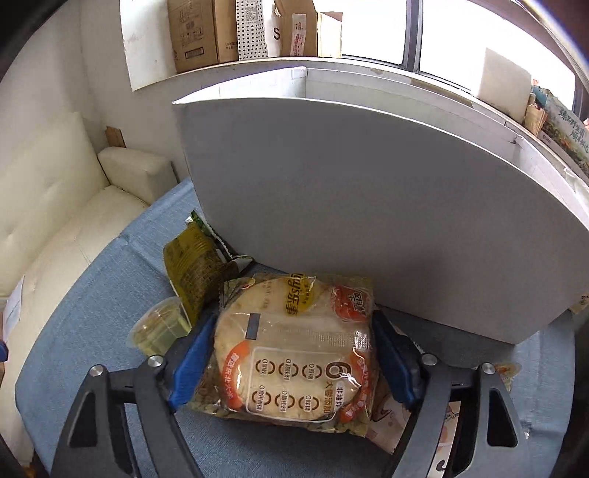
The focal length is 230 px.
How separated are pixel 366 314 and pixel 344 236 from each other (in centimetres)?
4.0

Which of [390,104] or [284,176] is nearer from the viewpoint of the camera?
[284,176]

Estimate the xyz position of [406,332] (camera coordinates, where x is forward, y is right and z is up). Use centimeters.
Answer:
(13.1, 7.8, -5.2)

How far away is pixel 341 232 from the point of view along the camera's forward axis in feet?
0.36

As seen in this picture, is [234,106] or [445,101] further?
[445,101]

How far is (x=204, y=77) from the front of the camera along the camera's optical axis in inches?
13.02

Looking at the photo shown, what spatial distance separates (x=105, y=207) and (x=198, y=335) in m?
0.95

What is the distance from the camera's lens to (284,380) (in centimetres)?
8.4

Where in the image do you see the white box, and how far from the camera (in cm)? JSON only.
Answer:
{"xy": [368, 220], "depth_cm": 9.8}

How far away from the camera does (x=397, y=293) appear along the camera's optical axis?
4.98 inches

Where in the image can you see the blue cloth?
[92, 294]

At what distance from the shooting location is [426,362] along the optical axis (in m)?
0.07

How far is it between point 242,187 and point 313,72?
0.21 metres

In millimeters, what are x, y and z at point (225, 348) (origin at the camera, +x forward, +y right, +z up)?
(94, -30, -43)

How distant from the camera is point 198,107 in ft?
0.28

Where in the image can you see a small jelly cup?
(158, 327)

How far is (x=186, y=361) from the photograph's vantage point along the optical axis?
0.07 m

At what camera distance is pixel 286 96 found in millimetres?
198

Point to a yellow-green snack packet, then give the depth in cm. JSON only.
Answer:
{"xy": [194, 272], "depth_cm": 13.6}

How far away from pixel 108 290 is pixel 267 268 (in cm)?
15.0

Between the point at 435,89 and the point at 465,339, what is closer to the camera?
the point at 465,339
